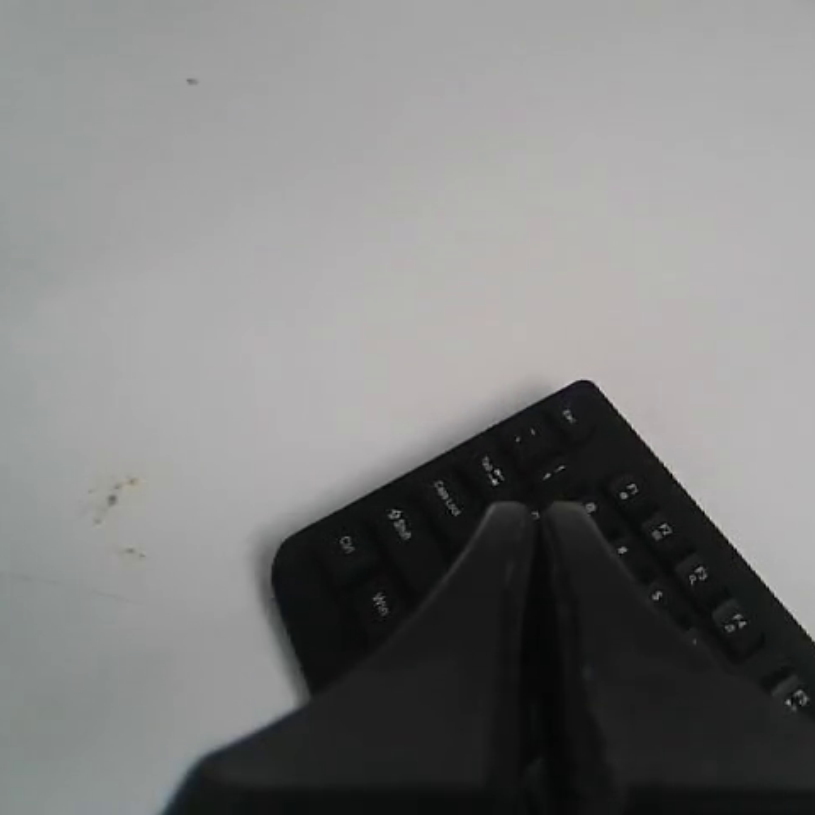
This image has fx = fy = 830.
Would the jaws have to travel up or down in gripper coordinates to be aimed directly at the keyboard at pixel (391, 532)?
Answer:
In gripper coordinates, the vertical direction toward the keyboard at pixel (391, 532) is down.
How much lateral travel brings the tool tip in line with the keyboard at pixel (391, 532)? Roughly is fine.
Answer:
In the left-right direction, the keyboard at pixel (391, 532) is displaced from the claw by 0.05 m left.
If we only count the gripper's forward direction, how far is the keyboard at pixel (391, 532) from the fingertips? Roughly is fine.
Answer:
Only counting the approach direction, the keyboard at pixel (391, 532) is forward of the fingertip plane by 0.16 m.
